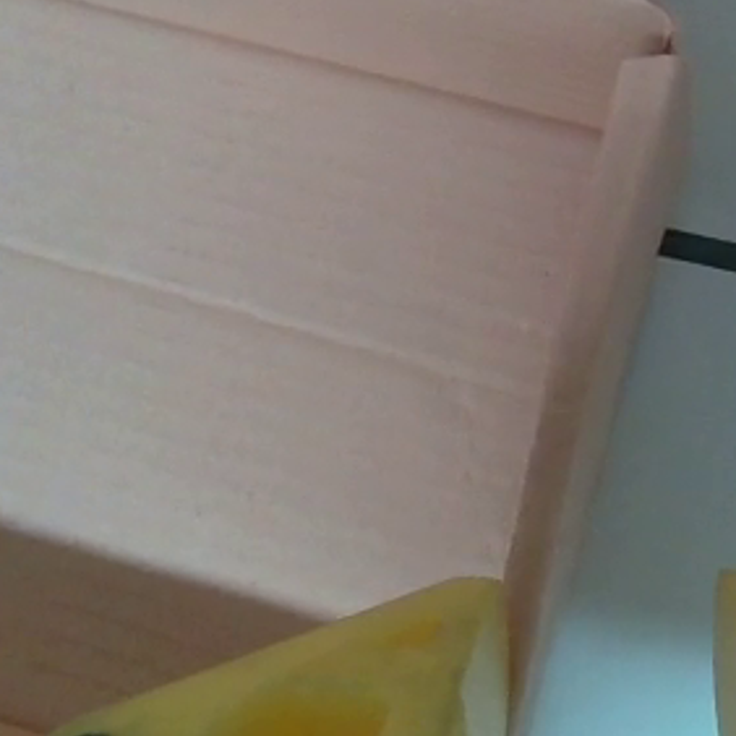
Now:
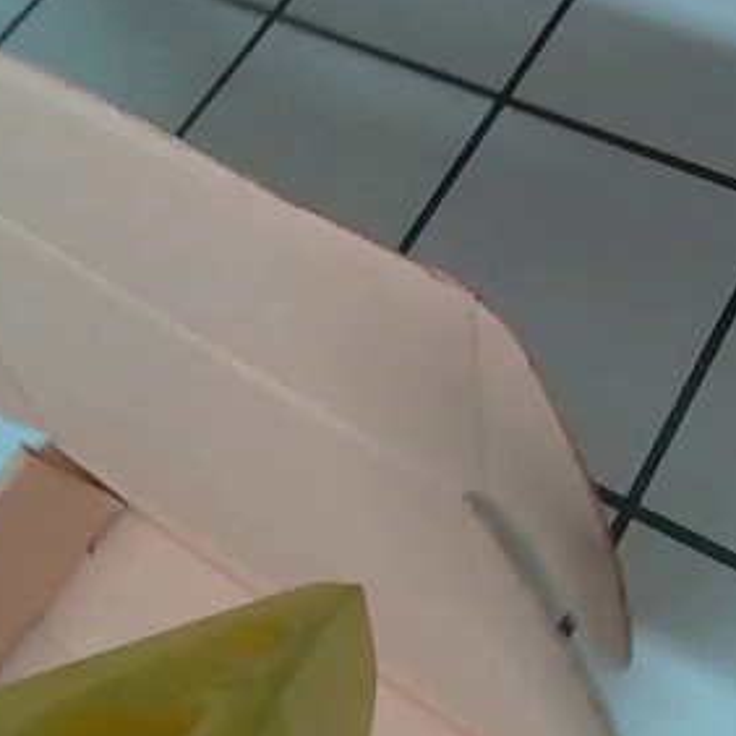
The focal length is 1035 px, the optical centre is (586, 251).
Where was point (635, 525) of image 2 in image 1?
out of view
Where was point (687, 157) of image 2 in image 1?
out of view
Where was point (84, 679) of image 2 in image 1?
on the gripper
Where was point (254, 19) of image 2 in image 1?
out of view
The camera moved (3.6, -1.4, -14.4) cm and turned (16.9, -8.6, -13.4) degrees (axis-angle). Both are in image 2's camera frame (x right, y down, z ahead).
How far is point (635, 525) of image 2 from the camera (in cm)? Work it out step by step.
Same point in image 1: out of view, so can't triangulate
Depth by eye ≈ 26.7 cm
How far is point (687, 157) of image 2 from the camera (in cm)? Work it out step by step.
Same point in image 1: out of view, so can't triangulate
Depth by eye ≈ 31.7 cm
